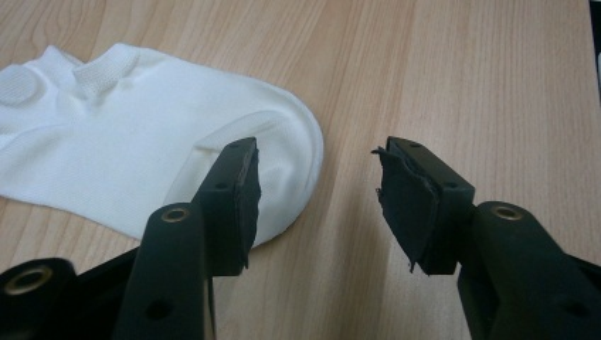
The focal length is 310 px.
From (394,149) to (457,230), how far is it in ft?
0.11

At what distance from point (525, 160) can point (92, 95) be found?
0.651 ft

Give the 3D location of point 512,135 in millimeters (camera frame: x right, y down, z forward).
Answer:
(89, -15, 129)

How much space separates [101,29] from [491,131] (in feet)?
0.68

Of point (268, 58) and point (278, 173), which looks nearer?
point (278, 173)

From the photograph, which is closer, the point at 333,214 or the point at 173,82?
the point at 333,214

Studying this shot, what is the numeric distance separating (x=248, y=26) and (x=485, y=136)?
0.13 metres

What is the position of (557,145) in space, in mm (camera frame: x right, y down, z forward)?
(106, -10, 126)

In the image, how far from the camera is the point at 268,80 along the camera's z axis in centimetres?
14.9

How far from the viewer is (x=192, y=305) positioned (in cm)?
5.0

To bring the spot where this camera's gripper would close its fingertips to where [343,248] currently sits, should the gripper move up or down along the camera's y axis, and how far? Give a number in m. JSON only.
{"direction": "down", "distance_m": 0.028}

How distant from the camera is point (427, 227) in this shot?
7.3cm

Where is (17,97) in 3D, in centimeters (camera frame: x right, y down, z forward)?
(-13.7, -3.6, 14.8)

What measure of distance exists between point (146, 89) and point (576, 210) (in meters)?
0.19

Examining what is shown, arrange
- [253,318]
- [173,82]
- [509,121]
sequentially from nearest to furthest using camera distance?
[253,318] → [509,121] → [173,82]

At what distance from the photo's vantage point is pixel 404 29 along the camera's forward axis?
0.508 ft

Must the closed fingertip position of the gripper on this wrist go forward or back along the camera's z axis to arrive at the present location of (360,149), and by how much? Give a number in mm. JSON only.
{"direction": "forward", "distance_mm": 20}

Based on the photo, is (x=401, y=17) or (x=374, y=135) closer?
(x=374, y=135)

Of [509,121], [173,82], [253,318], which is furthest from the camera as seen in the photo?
[173,82]

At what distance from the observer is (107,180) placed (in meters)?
0.13

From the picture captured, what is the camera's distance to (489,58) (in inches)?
5.69

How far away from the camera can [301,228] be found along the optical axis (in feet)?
0.39

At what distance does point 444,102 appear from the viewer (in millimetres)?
137

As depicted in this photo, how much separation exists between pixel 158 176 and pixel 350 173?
83mm

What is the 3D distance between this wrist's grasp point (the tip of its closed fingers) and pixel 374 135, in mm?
36

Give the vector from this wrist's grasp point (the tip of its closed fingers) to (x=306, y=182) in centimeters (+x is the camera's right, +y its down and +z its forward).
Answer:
(-0.7, 0.3, 1.6)

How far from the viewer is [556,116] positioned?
0.429 feet
